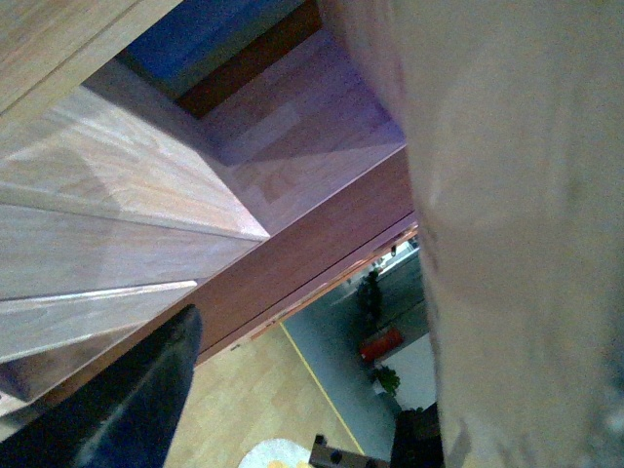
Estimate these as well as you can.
Farther one, pixel column 235, row 189 or pixel column 576, row 391? -> Pixel column 235, row 189.
what is the distance from camera to pixel column 228, row 100 minus the distance to pixel column 198, row 332 -> 79.4 centimeters.
Given 130 centimeters, is pixel column 322, row 106 nearer the camera than that? -> Yes.
is pixel column 85, row 188 further away than 17 centimeters from cam -> Yes.
please estimate depth for pixel column 57, row 205 -> 29.1 centimeters.
